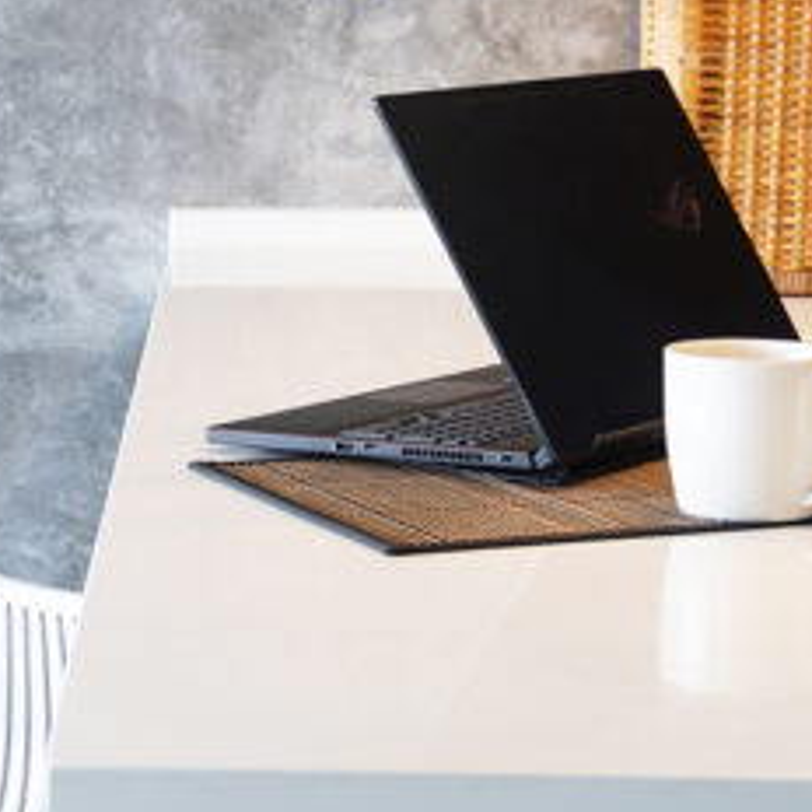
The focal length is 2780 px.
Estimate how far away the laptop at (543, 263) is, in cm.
162.1
